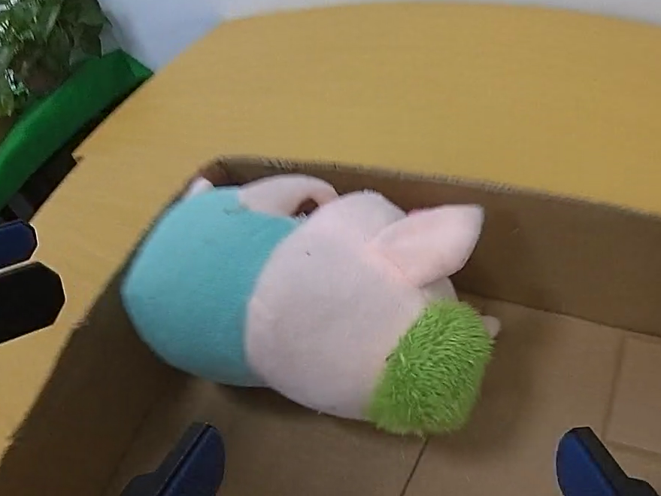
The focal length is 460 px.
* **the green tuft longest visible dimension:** 6.1 cm
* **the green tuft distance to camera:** 18.3 cm
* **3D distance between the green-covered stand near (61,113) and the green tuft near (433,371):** 105.4 cm
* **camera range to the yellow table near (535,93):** 39.1 cm
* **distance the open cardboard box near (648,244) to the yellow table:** 25.1 cm
